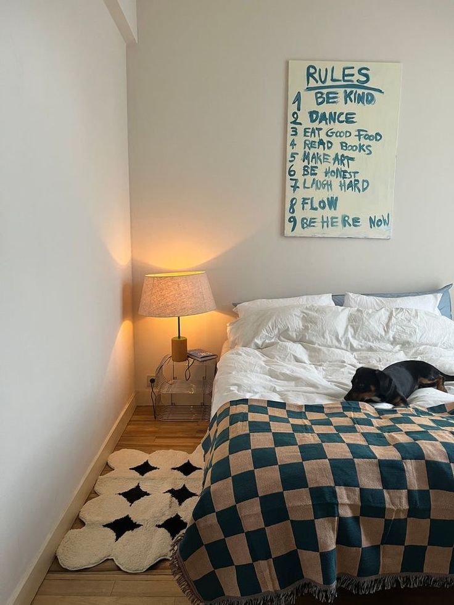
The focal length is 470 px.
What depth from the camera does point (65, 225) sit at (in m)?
1.98

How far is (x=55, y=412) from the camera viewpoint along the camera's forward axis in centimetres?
189

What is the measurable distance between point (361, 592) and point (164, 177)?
264 cm

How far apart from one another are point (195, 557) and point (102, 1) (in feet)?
8.70

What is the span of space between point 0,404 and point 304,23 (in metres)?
2.95

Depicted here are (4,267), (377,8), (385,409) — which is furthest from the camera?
(377,8)

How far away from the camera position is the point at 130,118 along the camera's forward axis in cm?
316

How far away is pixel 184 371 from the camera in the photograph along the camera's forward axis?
3354 mm

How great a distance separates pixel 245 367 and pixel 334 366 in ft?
1.53

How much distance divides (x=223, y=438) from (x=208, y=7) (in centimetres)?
279

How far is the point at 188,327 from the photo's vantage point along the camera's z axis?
3.37 metres

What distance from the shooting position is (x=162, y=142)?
10.5 feet

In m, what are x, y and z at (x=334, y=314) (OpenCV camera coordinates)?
(0.63, 0.07, 2.78)

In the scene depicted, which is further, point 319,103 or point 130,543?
point 319,103

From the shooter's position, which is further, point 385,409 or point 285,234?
point 285,234

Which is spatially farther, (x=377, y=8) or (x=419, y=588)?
(x=377, y=8)

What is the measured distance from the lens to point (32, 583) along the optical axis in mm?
1621

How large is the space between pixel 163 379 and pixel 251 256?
105 cm

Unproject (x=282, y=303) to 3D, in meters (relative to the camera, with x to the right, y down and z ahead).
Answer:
(0.37, 0.01, 3.13)

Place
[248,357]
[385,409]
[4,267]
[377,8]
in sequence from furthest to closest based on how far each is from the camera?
[377,8] > [248,357] > [385,409] > [4,267]

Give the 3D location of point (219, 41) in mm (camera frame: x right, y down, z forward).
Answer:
(-46, -1707, 3092)

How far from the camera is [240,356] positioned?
101 inches

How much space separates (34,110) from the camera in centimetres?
167
